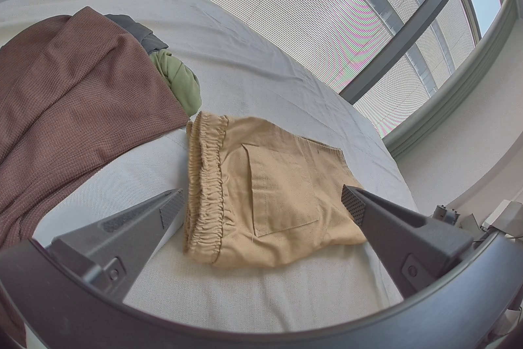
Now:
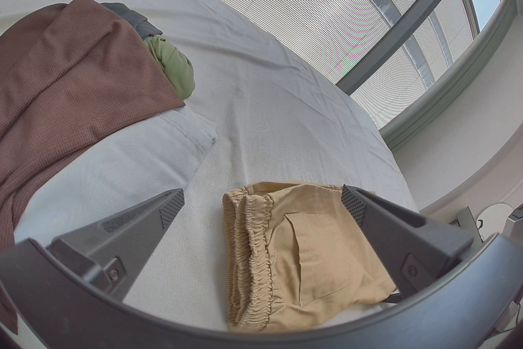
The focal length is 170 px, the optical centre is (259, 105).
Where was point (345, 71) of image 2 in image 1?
[348, 80]
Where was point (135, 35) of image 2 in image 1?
[141, 51]
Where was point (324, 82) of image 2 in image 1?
[328, 92]
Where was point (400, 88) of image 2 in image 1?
[403, 97]
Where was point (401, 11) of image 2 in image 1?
[403, 19]
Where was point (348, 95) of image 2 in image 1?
[351, 104]
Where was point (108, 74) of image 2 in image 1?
[114, 91]
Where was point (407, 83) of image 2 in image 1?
[410, 91]
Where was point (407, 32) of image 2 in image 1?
[409, 41]
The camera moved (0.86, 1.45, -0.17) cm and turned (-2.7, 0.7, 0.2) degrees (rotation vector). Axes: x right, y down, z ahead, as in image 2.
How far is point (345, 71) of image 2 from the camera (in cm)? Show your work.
In image 1: (348, 80)
Lens distortion: too large to triangulate
Estimated depth ≈ 136.9 cm
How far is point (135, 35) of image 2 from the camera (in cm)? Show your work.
In image 1: (141, 51)
Lens distortion: too large to triangulate
Estimated depth ≈ 19.9 cm
